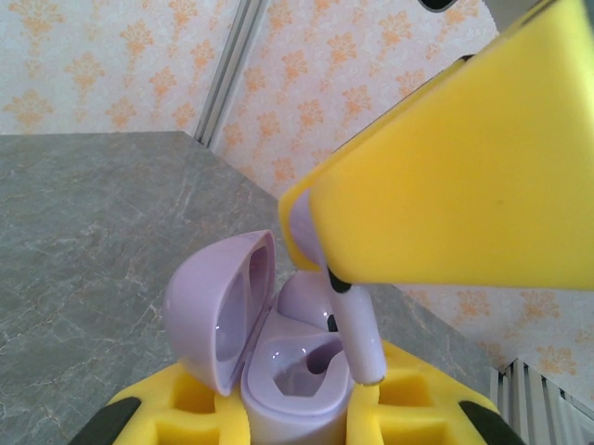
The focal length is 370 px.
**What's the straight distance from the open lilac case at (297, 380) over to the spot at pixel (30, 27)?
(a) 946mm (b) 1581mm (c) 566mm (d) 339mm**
c

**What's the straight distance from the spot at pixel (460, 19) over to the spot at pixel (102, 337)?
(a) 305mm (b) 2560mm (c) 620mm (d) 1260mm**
c

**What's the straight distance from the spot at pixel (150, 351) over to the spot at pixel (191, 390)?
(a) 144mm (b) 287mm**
b

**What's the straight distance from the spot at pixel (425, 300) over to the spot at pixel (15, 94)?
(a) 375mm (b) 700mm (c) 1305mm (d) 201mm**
b

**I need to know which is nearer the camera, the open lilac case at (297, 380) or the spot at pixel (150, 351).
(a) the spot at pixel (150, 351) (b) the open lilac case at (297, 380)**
b

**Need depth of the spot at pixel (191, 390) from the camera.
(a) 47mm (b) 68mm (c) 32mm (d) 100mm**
b

